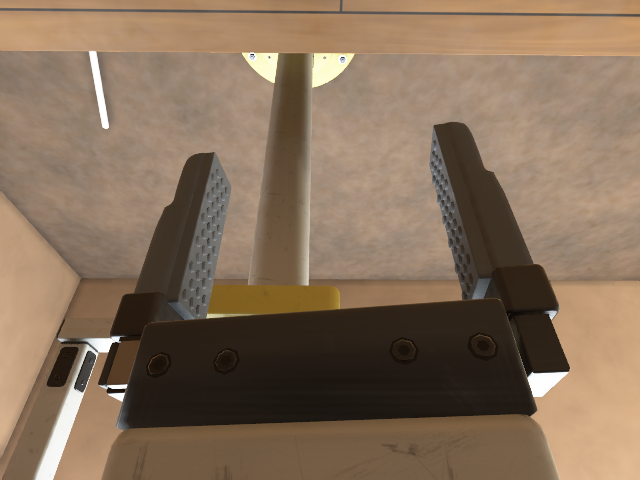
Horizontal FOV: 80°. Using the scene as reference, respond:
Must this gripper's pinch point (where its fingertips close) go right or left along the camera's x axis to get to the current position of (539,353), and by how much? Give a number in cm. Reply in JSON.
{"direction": "right", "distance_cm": 4.0}

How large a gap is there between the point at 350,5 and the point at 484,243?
13.74 inches

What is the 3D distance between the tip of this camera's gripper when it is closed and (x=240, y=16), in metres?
0.312

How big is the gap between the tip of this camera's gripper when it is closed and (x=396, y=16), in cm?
31.1

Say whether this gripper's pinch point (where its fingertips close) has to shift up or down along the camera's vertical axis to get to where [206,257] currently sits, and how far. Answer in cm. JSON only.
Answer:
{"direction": "down", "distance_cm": 3.2}

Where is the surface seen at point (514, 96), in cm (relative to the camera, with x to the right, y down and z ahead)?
(65.7, -48.5, 129.4)

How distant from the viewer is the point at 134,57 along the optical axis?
3.894ft

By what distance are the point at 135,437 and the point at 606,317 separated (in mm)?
2603

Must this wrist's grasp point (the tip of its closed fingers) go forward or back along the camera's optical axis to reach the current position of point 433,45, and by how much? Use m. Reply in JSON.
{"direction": "forward", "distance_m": 0.260}

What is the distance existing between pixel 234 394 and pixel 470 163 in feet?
0.269

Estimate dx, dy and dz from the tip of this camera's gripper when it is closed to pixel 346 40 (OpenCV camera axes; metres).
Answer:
(0.025, -0.173, 0.256)

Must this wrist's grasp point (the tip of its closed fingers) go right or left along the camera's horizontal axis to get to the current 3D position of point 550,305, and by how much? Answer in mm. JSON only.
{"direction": "right", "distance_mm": 44}

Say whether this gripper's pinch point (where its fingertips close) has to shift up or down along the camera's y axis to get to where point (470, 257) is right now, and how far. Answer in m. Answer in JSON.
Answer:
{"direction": "down", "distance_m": 0.031}

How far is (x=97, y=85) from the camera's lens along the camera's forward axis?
1.234 metres

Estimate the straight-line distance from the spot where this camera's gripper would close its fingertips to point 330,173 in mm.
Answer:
1463

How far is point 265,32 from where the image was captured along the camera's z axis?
378mm

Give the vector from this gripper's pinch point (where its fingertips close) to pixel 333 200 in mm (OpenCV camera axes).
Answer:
(58, -148, 1568)

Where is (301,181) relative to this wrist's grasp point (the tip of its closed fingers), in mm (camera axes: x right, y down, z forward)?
(-34, -76, 551)

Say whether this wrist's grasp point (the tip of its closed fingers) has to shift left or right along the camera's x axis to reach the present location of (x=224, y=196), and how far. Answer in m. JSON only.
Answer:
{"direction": "left", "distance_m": 0.033}

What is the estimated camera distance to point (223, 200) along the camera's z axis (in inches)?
5.03
